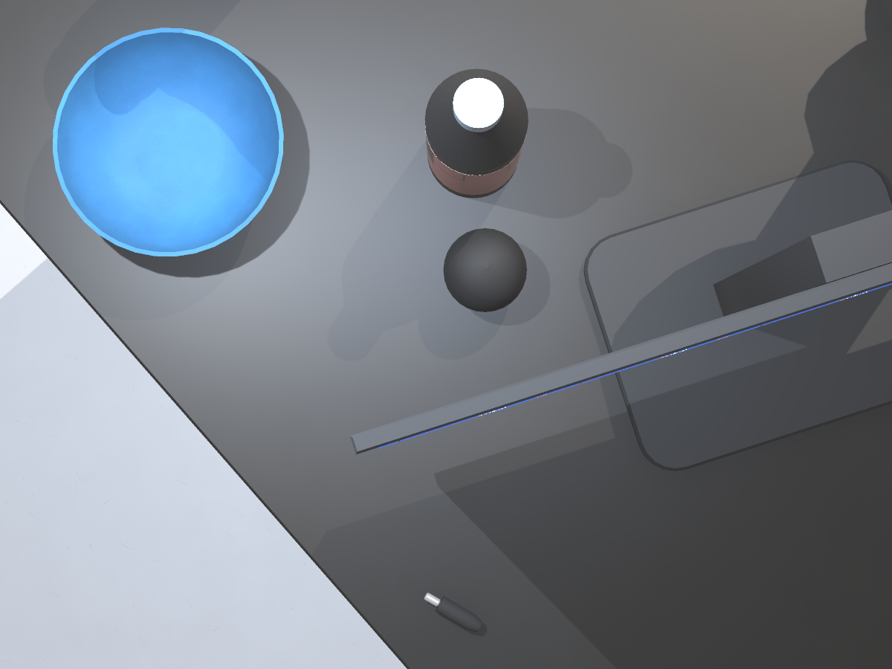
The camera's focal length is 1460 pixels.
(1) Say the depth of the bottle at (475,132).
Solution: 88.1 centimetres
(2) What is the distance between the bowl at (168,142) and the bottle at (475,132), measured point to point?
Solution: 25.4 centimetres
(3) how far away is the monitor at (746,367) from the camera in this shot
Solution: 100.6 centimetres
